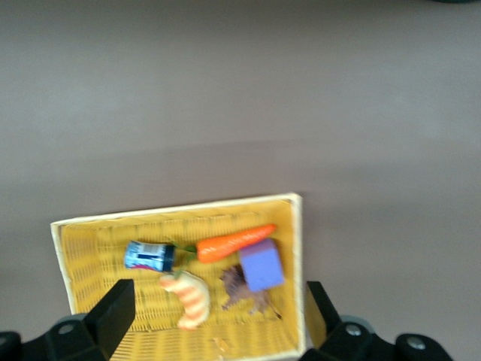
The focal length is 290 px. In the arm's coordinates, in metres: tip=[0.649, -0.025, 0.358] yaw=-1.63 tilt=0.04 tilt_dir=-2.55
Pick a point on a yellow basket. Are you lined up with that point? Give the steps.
Yellow basket: at (74, 264)
Going straight down, the gripper lands at: (229, 186)
Error right in the image ≈ -0.259 m
Error up in the image ≈ -0.121 m
Image right, in the arm's axes = (cos(yaw), sin(yaw)) = (cos(-1.63), sin(-1.63)) = (-0.059, -0.998)
Image up, in the arm's axes = (-sin(yaw), cos(yaw)) = (0.998, -0.059)
Move = error right × image right + error up × image up = -0.259 × (-0.059, -0.998) + (-0.121) × (0.998, -0.059) = (-0.105, 0.266) m
New position = tip + move = (0.649, -0.025) + (-0.105, 0.266) = (0.544, 0.241) m
Length of the move = √((-0.105)² + 0.266²) = 0.286 m
Lined up (within 0.02 m)? 0.286 ≥ 0.02, so no
